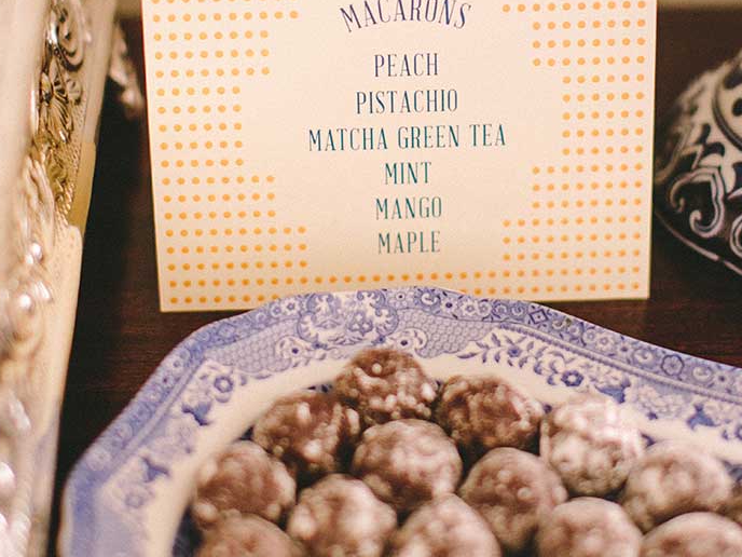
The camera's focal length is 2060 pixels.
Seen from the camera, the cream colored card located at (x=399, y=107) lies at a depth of 631 mm.
